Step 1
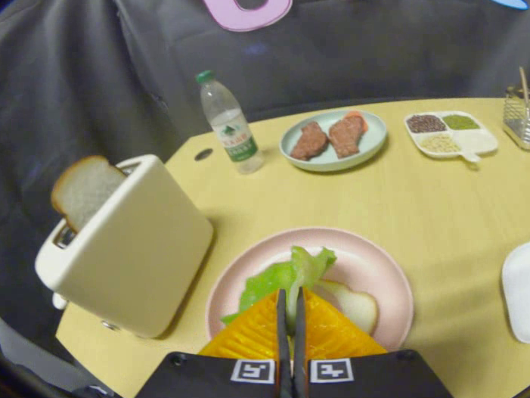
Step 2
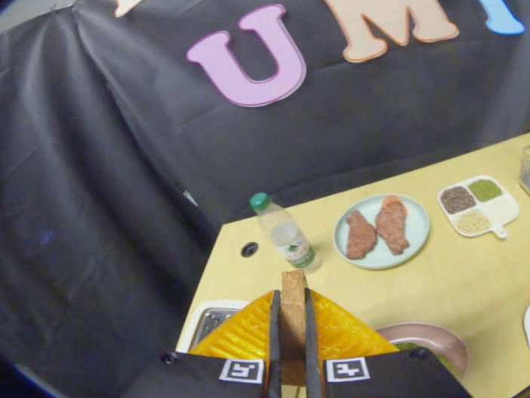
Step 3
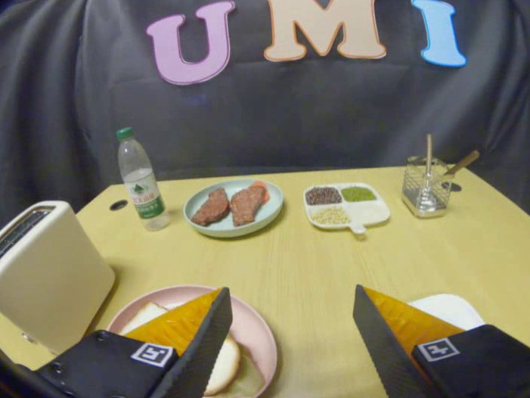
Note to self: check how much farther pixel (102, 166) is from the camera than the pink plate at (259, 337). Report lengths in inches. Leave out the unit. 22.1
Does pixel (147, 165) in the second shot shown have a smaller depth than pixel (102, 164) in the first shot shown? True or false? false
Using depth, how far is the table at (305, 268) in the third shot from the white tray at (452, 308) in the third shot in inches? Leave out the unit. 8.9
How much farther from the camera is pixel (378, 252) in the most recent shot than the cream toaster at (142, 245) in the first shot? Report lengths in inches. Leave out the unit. 4.4
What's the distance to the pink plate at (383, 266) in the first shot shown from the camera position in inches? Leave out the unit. 8.8
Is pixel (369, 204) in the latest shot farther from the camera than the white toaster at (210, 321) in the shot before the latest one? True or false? true
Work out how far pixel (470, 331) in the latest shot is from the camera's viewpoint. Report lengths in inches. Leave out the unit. 2.3
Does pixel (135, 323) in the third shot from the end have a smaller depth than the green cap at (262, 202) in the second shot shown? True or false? true
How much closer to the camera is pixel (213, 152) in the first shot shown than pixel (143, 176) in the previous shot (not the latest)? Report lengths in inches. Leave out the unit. 4.0
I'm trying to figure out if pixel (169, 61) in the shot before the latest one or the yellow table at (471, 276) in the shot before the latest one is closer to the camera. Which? yellow table at (471, 276) in the shot before the latest one
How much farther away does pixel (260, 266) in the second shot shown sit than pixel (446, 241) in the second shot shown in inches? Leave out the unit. 8.2
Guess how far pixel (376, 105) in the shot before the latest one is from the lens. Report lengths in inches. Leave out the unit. 22.3
